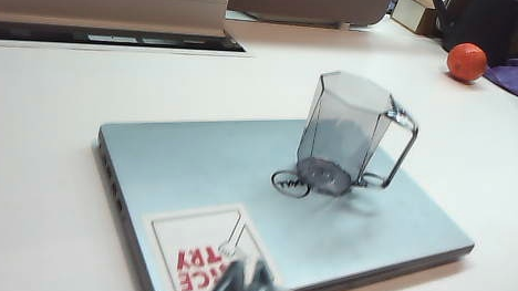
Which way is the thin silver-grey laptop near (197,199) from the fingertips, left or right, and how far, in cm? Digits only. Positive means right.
-8
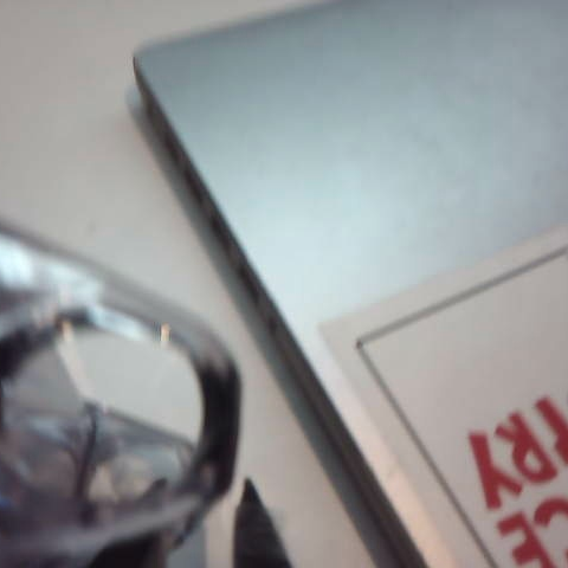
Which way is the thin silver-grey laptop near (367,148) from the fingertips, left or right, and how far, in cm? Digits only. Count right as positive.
5
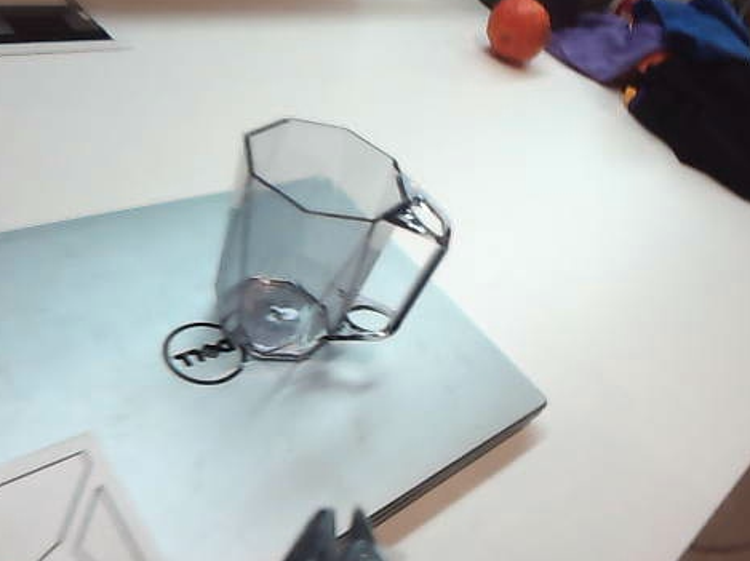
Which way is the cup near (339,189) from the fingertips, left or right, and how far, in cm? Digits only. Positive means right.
-3
